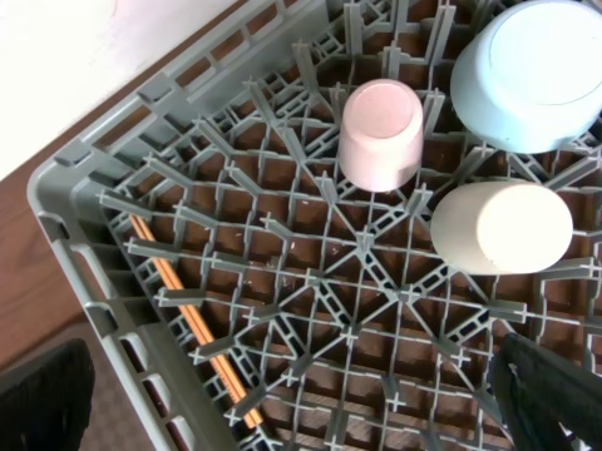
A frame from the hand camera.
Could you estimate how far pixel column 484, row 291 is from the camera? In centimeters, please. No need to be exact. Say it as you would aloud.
thirty-six centimetres
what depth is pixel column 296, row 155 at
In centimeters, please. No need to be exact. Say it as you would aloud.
thirty-eight centimetres
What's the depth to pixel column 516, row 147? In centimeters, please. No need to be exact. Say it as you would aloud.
thirty-three centimetres
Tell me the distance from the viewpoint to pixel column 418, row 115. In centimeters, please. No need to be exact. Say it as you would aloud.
twenty-nine centimetres
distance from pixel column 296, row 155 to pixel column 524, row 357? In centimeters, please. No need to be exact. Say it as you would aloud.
thirty-one centimetres
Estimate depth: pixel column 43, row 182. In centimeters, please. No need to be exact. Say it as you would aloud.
thirty-five centimetres
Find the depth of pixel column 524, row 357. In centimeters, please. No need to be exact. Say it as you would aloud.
nine centimetres
